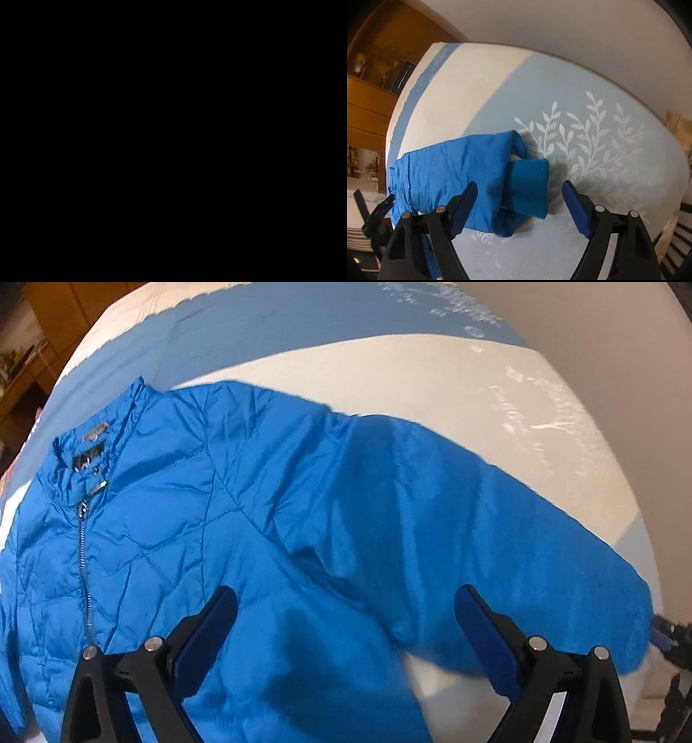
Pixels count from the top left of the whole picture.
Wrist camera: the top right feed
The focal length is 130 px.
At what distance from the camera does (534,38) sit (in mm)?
158

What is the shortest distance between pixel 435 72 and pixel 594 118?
445 mm

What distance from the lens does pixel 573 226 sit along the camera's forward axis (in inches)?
4.02

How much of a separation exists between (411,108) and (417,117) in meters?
0.139

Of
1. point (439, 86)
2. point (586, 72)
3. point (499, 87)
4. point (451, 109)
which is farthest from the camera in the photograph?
point (439, 86)

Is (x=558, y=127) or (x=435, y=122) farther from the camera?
(x=435, y=122)

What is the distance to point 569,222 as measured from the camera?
4.14 inches

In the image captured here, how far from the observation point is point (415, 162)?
24.6 cm

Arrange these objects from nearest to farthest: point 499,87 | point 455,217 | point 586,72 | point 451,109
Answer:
1. point 455,217
2. point 586,72
3. point 499,87
4. point 451,109

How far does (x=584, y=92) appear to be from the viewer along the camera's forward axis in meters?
0.117

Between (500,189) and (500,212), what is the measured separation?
0.026m

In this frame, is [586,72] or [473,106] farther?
[473,106]

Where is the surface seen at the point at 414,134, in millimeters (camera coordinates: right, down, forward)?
(-289, -33, 282)

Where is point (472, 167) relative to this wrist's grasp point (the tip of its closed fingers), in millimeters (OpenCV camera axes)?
(-56, -11, 22)

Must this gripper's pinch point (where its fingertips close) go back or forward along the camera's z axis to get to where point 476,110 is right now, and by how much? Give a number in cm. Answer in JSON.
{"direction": "forward", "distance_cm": 4.6}

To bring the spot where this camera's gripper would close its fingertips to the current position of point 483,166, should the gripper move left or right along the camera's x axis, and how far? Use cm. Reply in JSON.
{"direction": "left", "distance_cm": 3.9}

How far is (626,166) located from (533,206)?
0.093m

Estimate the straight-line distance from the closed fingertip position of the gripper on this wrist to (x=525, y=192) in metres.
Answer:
0.020

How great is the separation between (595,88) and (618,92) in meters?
0.027

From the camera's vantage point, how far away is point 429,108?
0.856ft

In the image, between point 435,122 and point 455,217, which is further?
point 435,122

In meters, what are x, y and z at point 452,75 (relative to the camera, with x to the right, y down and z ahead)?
(-0.151, -0.163, 0.242)

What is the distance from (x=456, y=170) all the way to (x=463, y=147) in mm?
35

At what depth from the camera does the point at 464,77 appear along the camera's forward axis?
0.214 m

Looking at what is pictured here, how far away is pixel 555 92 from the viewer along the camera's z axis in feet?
0.427

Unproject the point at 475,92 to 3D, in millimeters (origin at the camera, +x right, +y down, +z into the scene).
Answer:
(-66, -82, 185)

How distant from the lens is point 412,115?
0.332 meters
